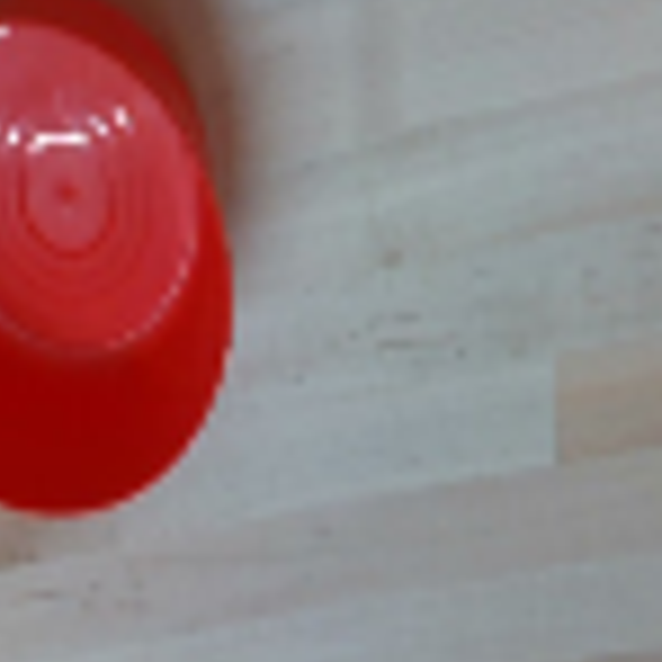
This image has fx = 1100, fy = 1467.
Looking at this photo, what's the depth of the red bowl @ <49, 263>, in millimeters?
348 mm
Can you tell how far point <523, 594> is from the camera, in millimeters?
412 mm
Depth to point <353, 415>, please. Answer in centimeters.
37.9 cm
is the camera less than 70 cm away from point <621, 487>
Yes
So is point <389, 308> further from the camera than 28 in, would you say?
No
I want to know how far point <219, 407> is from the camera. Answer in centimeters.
37.8 cm
